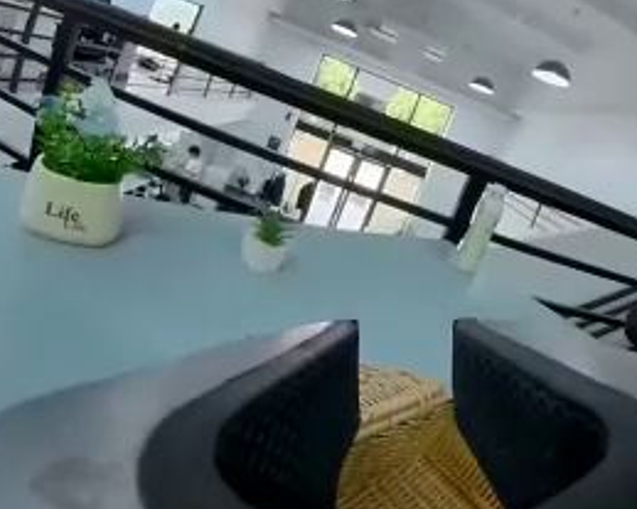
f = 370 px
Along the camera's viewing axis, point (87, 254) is 16.9 in out.
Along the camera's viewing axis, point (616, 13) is 120.5 in out.
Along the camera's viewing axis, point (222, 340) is 16.0 in out.
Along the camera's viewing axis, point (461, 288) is 29.0 in out.
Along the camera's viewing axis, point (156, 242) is 20.1 in out.
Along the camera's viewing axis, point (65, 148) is 15.2 in out.
